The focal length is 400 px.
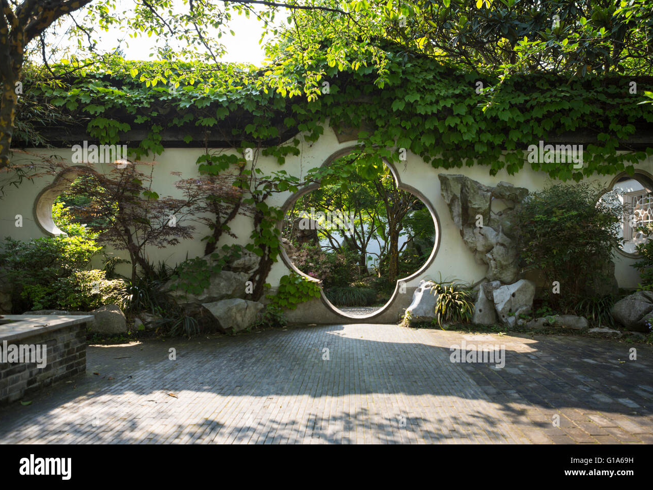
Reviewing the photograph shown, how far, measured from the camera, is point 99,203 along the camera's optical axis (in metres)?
6.50

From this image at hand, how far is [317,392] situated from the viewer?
399cm

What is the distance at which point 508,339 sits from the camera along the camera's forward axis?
246 inches

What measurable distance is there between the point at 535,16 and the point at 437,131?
2.72m

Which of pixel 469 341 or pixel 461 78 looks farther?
pixel 461 78

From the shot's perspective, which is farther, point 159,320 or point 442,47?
point 442,47

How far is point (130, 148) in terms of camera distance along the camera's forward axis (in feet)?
25.0

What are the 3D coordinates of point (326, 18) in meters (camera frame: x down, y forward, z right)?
(-3.30, 5.87, 0.00)

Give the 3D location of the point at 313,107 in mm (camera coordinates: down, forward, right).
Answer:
(-2517, 7379, -239)

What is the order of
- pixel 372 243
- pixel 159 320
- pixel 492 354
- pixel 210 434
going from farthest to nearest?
pixel 372 243, pixel 159 320, pixel 492 354, pixel 210 434

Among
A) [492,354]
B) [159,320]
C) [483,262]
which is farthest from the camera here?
[483,262]

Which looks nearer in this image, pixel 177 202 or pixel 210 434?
pixel 210 434

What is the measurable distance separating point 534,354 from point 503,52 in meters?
7.53

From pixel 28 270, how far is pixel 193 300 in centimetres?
285

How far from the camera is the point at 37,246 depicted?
6894 millimetres

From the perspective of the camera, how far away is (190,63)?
278 inches

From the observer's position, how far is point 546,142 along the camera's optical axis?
7.84 meters

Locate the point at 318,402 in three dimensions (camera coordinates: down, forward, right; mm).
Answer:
(1451, 3715, -73)

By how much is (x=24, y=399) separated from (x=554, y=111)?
356 inches

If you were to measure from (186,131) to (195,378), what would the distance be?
4.96 metres

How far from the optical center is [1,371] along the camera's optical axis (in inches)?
136

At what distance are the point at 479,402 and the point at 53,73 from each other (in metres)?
7.95

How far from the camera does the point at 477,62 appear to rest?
9876 mm
